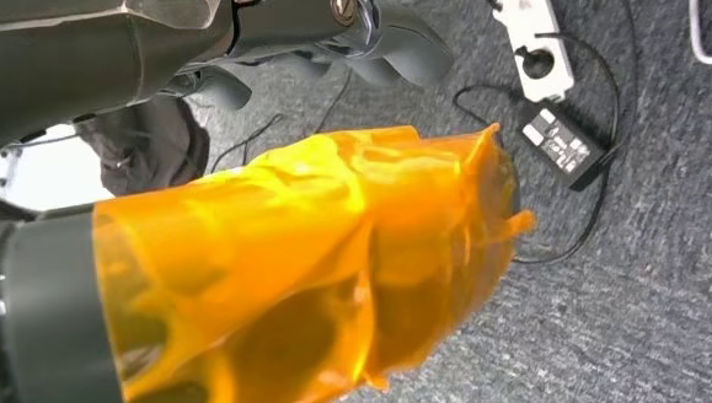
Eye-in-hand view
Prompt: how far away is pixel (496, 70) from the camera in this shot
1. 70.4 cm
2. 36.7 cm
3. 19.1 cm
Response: 1.

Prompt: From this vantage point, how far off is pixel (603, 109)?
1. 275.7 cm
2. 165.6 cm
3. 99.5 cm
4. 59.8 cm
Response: 4.

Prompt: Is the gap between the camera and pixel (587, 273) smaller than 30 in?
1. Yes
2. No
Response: 1.

